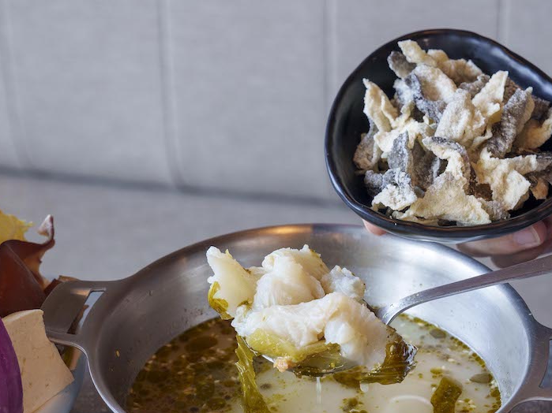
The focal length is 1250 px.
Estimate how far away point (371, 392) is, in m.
0.593
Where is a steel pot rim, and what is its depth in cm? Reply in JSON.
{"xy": [518, 397], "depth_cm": 50.2}
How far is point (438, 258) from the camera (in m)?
0.624
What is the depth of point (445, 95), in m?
0.643
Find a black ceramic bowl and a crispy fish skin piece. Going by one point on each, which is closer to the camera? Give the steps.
Black ceramic bowl: pixel (489, 61), depth ≈ 67.8 cm
Crispy fish skin piece: pixel (448, 203), depth ≈ 60.0 cm
Comparison: 60.0 < 67.8
Closer: crispy fish skin piece
